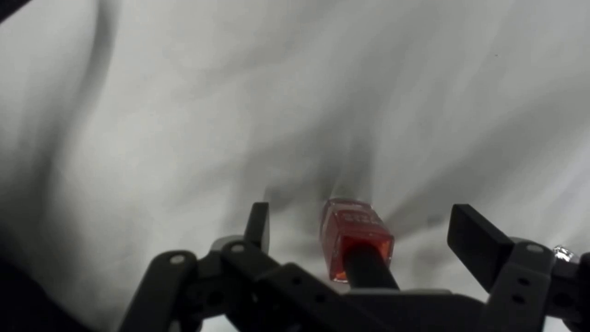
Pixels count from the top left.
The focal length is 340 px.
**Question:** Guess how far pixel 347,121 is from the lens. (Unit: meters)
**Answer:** 0.183

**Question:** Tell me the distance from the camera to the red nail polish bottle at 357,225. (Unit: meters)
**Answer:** 0.160

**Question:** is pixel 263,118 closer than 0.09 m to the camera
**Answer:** No

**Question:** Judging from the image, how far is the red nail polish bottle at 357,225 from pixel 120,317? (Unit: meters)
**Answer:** 0.159

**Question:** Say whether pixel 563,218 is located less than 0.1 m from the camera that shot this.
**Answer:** No

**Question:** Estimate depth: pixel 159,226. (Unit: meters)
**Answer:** 0.195

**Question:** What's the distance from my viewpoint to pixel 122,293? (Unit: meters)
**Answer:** 0.205

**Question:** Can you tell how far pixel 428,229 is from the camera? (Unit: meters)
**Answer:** 0.198

